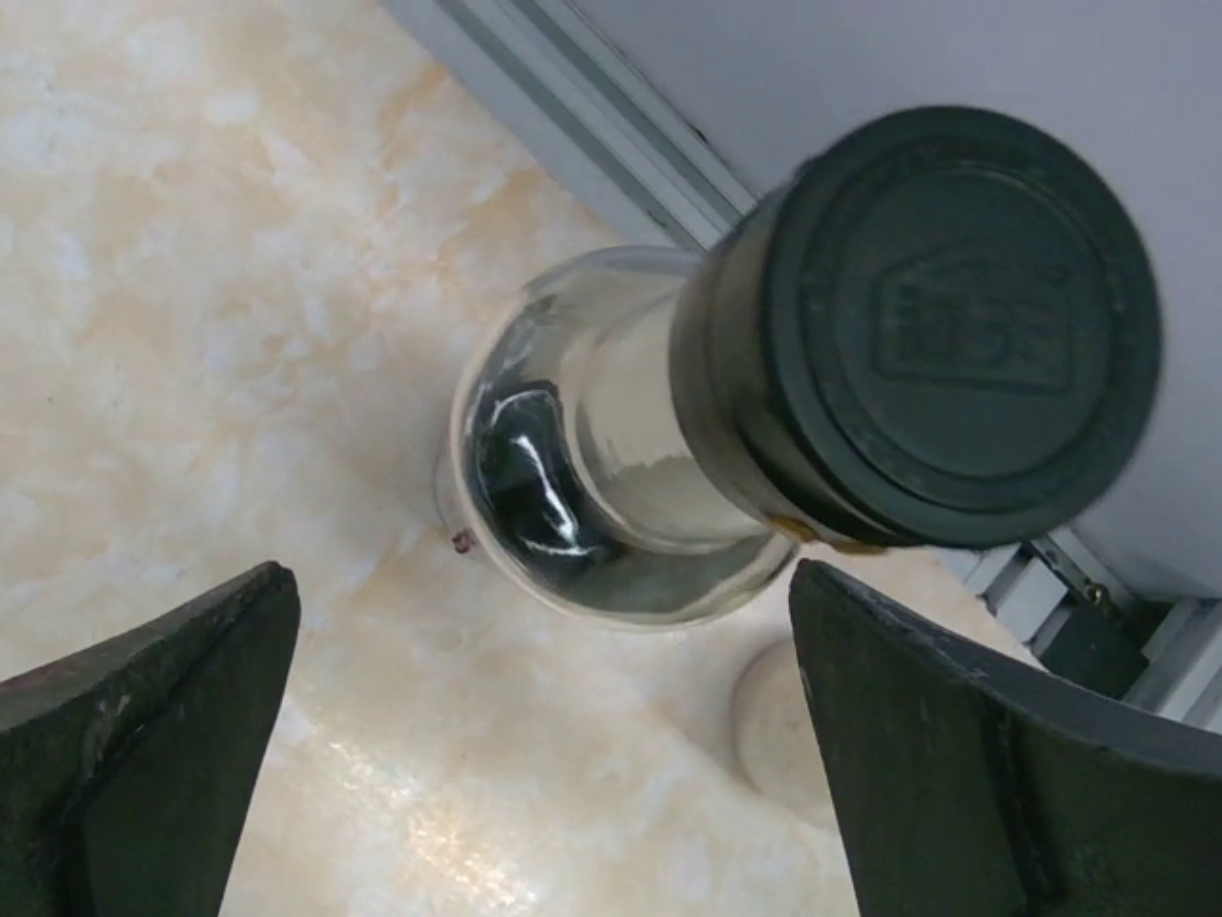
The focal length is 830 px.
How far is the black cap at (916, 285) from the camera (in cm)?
6.3
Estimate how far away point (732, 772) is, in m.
0.307
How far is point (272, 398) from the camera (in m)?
0.288
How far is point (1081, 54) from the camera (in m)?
0.217
